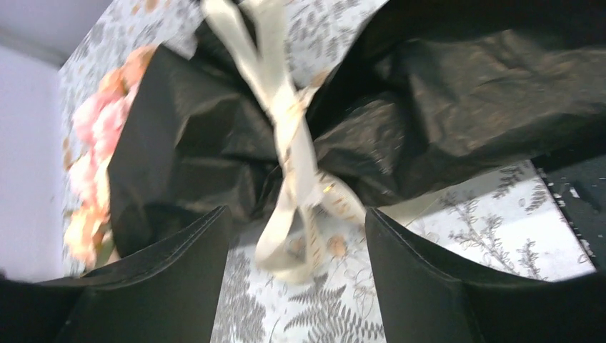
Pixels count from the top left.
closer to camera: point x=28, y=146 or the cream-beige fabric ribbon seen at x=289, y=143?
The cream-beige fabric ribbon seen at x=289, y=143

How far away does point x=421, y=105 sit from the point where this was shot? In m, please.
0.179 m

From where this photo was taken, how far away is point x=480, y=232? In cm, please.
21.0 cm

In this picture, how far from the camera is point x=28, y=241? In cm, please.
55.5 cm

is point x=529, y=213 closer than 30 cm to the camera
Yes

